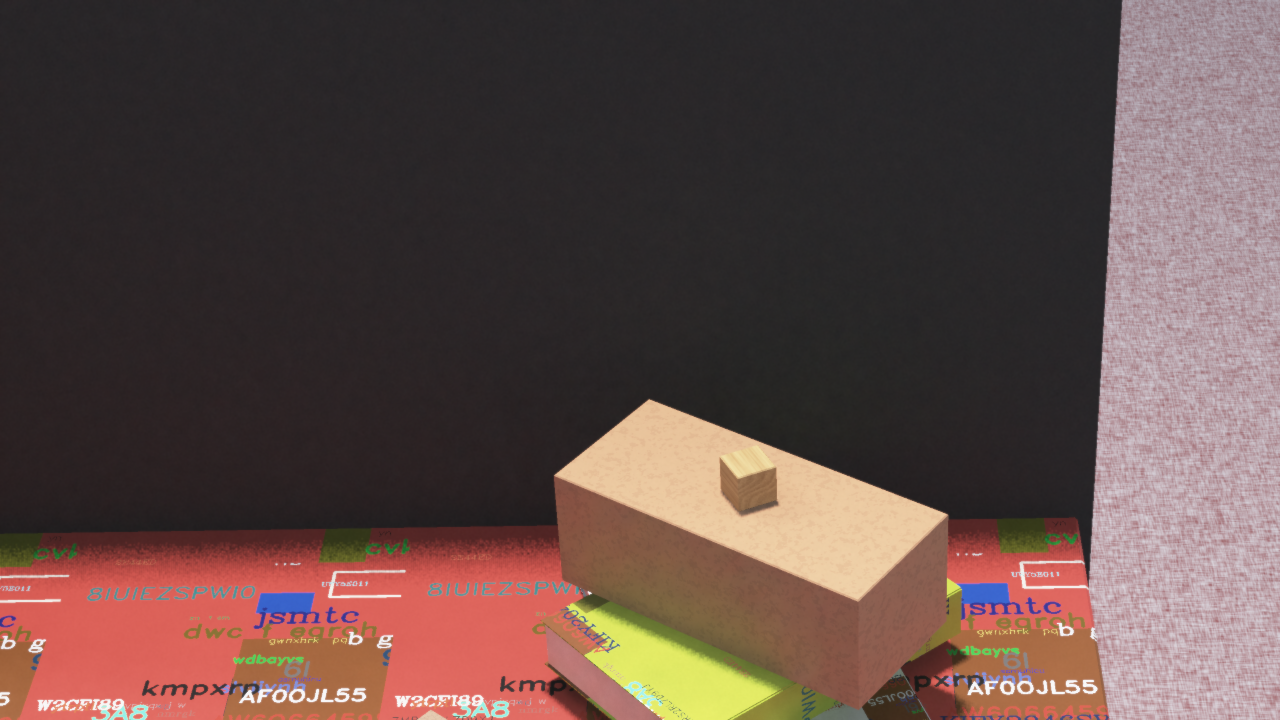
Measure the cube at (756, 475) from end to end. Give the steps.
Physical size: about 3.5 cm
Edge pixels: (721, 486), (776, 470)
Size in the image = sqrt((776 - 721)^2 + (486 - 470)^2) = 57 px
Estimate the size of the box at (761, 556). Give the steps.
Physical size: about 25.1 cm
Edge pixels: (554, 476), (940, 626)
Size in the image = sqrt((940 - 554)^2 + (626 - 476)^2) = 414 px
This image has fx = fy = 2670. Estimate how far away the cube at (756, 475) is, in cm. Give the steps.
Depth = focal length * physical size / size in the image = 2670 * 3.5 / 57 = 163.9 cm
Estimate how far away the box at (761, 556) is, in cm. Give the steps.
Depth = focal length * physical size / size in the image = 2670 * 25.1 / 414 = 161.9 cm
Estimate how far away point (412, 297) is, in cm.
171.1
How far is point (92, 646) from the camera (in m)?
1.725
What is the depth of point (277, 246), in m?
1.694
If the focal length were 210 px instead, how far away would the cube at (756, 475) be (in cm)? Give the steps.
Depth = focal length * physical size / size in the image = 210 * 3.5 / 57 = 12.9 cm
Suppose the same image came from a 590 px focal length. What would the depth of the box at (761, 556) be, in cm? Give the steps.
Depth = focal length * physical size / size in the image = 590 * 25.1 / 414 = 35.8 cm
